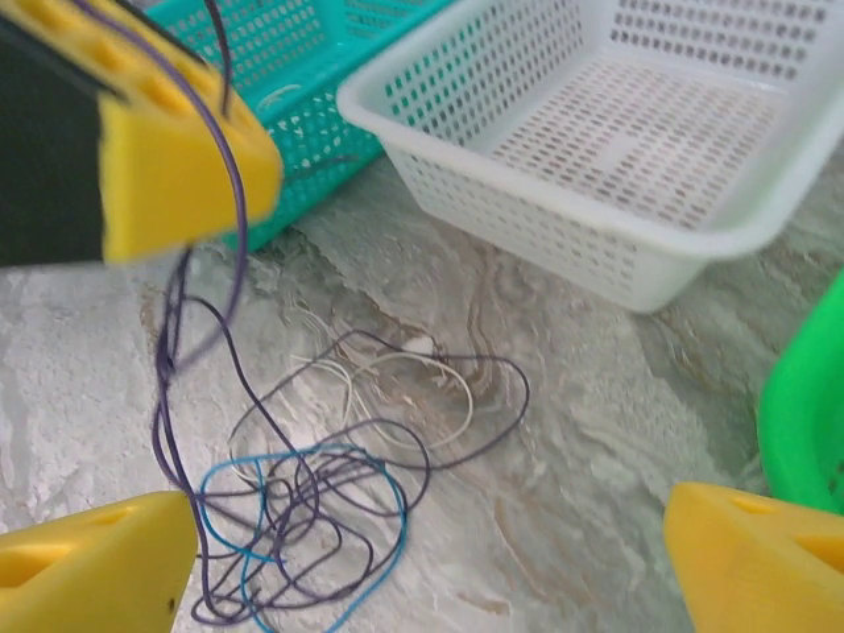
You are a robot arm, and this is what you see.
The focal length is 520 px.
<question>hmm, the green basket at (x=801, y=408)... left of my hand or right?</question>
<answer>From what I can see, right.</answer>
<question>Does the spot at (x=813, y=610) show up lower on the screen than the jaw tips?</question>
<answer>Yes.</answer>
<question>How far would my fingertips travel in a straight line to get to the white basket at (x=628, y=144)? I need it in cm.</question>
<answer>Close to 40 cm.</answer>
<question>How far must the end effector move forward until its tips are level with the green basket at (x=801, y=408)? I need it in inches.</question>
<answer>3 in ahead.</answer>
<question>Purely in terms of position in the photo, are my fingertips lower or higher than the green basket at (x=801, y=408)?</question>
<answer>The fingertips are lower in the photo.</answer>
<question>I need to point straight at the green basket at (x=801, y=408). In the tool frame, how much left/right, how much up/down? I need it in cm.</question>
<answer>The gripper should go 13 cm to the right and 3 cm down.</answer>
